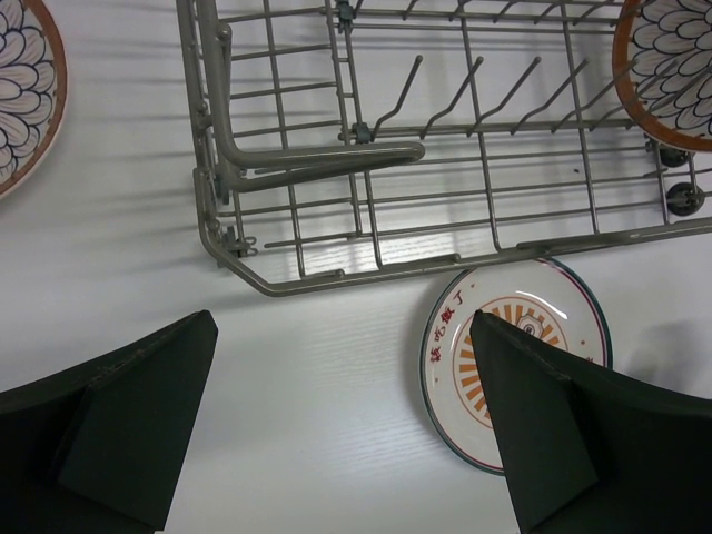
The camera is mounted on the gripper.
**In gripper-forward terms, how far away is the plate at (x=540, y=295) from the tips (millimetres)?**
160

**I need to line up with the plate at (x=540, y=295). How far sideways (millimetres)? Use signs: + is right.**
177

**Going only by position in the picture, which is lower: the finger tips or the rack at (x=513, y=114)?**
the finger tips

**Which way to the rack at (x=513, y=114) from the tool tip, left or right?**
right

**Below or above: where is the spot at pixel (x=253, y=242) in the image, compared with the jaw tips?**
above

